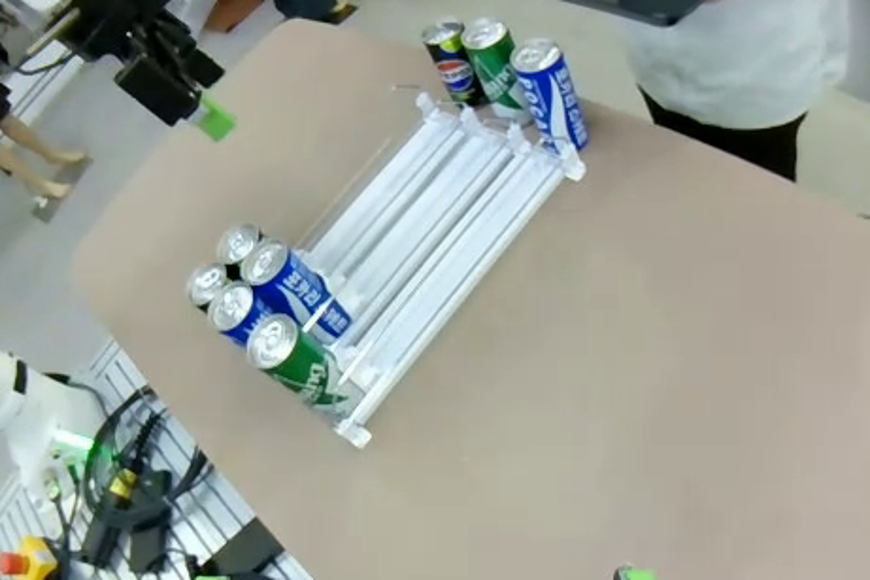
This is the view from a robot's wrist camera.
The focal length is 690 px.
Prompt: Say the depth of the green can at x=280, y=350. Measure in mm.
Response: Depth: 574 mm.

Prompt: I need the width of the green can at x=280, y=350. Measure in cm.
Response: I'd put it at 4.7 cm.

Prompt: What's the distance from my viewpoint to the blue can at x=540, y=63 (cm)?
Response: About 62.1 cm from the camera.

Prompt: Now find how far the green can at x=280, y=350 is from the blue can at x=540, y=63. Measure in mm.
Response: Approximately 372 mm.

